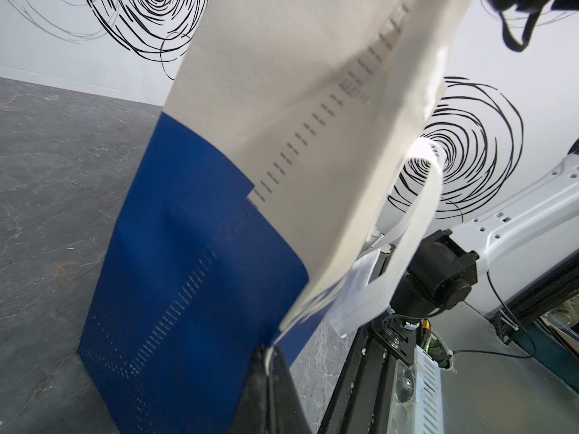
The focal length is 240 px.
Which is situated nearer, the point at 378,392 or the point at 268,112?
the point at 268,112

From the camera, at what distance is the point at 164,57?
64.1 cm

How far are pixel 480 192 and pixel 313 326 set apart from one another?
702mm

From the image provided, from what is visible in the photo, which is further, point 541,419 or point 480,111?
point 480,111

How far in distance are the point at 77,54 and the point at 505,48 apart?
0.917 m

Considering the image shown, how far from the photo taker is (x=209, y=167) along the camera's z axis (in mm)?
96

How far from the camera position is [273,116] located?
86 mm

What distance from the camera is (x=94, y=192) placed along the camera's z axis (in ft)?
0.994

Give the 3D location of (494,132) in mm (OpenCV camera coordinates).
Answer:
(462, -179, 605)

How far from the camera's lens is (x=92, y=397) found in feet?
0.533

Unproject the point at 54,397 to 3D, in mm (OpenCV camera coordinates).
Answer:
(-164, 118, 152)

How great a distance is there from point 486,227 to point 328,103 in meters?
0.404

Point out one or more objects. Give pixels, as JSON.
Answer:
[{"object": "bag", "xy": [202, 225]}]

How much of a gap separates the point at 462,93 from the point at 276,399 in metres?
0.750

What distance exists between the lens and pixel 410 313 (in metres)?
0.421

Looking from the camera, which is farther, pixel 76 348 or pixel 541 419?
pixel 541 419

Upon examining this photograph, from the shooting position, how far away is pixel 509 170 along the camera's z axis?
608mm

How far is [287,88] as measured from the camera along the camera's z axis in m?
0.084
